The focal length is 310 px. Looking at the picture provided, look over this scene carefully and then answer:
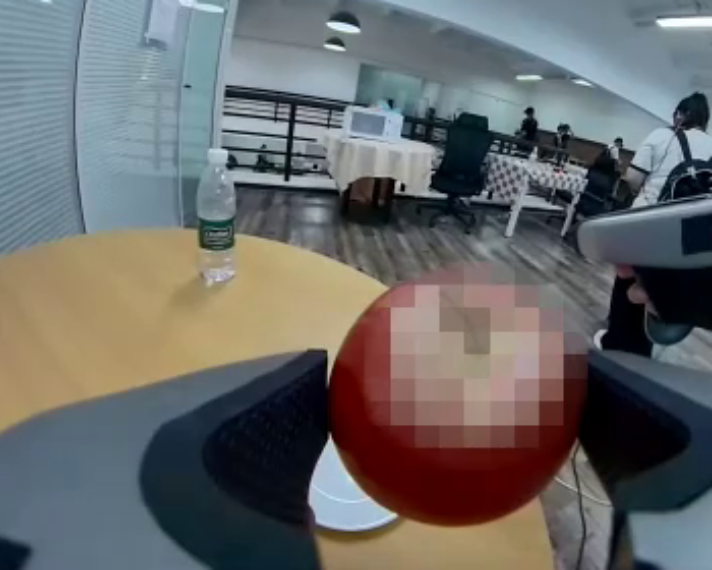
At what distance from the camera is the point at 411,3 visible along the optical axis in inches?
90.11

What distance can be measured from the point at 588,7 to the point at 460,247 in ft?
13.16

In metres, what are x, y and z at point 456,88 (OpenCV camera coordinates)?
(1.490, -3.170, 4.107)

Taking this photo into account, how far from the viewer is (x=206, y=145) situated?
2.56 metres

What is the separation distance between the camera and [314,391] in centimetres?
8.3

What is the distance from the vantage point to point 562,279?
85.55 inches

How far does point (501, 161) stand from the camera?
2.77 m

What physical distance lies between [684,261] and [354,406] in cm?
15.7

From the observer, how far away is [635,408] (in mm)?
47

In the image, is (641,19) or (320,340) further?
(641,19)

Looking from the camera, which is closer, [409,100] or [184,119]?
[184,119]

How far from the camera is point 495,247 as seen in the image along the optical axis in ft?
8.56

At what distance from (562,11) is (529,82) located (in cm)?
169.7

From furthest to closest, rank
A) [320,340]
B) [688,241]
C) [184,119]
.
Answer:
[184,119] > [320,340] > [688,241]

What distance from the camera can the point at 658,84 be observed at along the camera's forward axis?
293.5 cm

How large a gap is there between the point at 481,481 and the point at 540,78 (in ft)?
19.49

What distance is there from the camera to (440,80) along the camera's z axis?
4.09 metres

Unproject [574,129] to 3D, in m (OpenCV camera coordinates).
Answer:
(3.880, -2.758, 4.101)

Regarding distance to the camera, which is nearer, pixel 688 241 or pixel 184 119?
pixel 688 241

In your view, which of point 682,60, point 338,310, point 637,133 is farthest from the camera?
point 637,133

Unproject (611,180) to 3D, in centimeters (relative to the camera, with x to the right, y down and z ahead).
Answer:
(320.6, -123.2, 284.3)

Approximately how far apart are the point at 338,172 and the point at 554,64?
334.1 centimetres

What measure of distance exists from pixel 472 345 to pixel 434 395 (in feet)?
0.05
